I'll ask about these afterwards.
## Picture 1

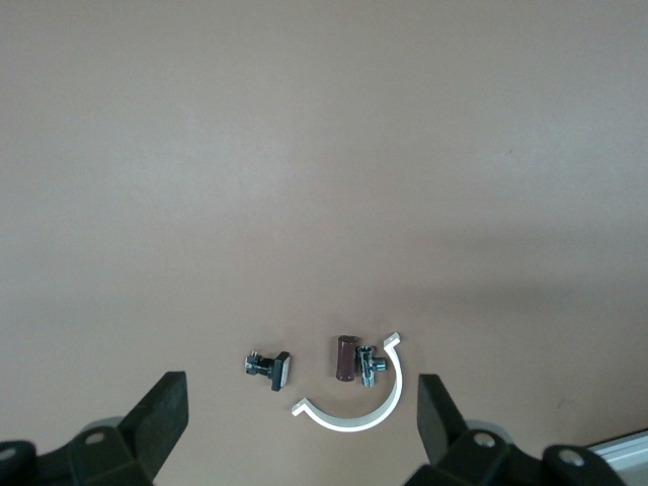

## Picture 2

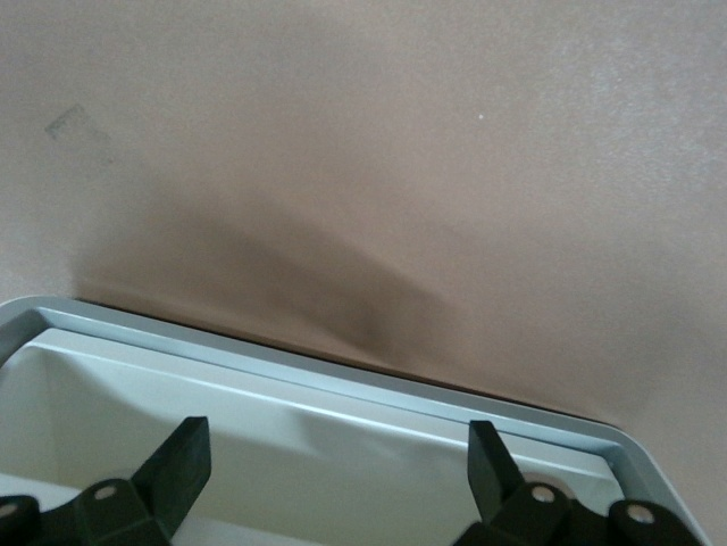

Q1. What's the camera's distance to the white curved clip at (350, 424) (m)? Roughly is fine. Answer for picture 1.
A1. 0.59

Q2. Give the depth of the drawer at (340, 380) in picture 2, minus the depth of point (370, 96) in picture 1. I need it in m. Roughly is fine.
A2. -0.36

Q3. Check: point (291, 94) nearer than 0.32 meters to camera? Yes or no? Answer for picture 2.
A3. Yes

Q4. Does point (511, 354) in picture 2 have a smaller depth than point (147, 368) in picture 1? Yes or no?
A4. Yes

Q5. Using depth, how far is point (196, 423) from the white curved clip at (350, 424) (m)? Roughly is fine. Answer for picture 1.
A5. 0.24

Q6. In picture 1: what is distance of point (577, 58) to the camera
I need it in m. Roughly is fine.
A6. 0.52

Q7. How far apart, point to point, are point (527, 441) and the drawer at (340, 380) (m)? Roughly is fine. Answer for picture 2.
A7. 0.08

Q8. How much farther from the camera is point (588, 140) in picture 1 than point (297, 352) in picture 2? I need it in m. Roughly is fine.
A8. 0.33

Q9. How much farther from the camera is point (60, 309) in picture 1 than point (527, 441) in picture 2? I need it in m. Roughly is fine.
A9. 0.42

